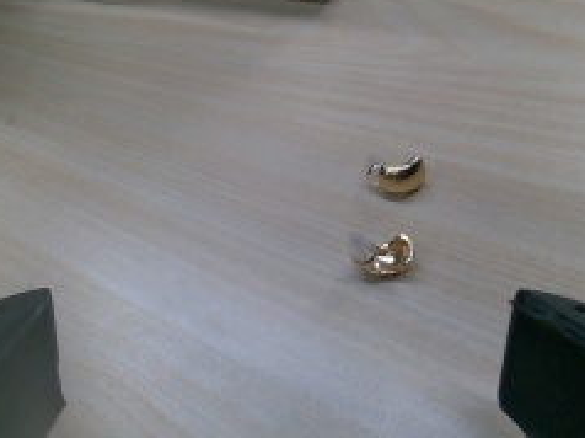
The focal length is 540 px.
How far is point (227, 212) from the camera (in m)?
0.162
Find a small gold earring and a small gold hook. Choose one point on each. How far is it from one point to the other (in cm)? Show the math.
Small gold earring: at (384, 262), depth: about 13.5 cm
Small gold hook: at (394, 178), depth: about 14.6 cm
Gap in the image plane: about 2.4 cm
Depth gap = 14.6 - 13.5 = 1.1 cm
Total distance = sqrt(gap in the image plane^2 + depth gap^2) = sqrt(2.4^2 + 1.1^2) = 2.6 cm
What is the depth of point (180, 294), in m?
0.150
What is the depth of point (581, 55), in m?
0.160
